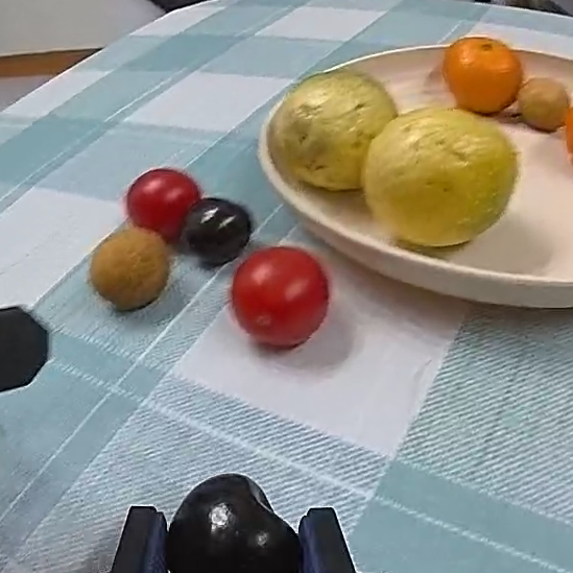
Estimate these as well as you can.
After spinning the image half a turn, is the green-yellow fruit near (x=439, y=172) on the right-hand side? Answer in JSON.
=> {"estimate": "no"}
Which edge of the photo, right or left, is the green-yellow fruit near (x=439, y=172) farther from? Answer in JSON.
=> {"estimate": "left"}
